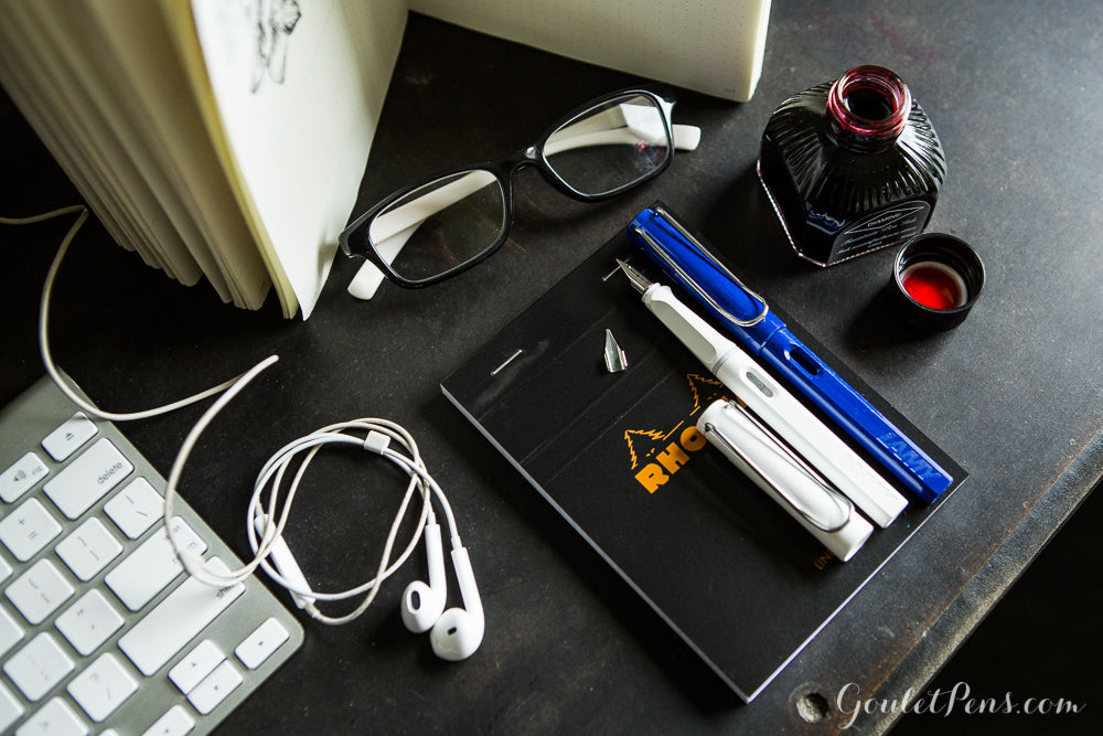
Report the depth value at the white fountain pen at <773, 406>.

47.5 centimeters

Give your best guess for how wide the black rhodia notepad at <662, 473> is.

9.5 centimeters

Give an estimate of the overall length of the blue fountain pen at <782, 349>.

13.3 centimeters

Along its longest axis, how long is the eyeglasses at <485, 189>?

13.2 centimeters

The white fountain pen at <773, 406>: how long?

11.9 centimeters

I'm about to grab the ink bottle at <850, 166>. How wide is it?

6.6 centimeters

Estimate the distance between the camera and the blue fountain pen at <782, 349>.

48.4 centimeters

